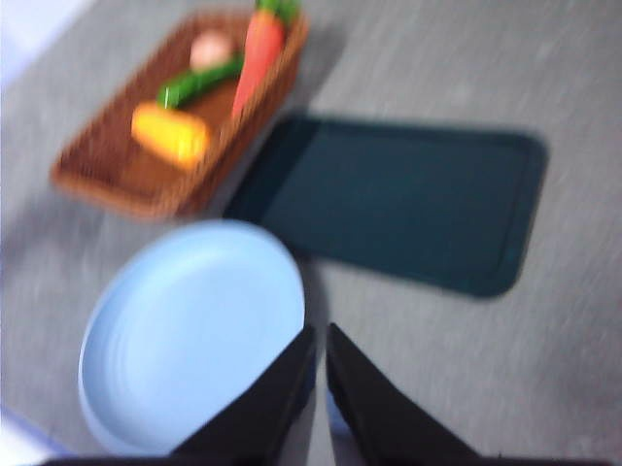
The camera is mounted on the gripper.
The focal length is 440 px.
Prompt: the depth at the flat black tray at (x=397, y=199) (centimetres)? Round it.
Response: Approx. 38 cm.

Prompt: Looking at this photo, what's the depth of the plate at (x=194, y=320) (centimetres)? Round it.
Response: Approx. 39 cm.

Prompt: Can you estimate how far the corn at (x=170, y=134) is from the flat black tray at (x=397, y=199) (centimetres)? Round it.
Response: Approx. 25 cm.

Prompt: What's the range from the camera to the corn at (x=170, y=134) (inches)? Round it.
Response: Approx. 18 in.

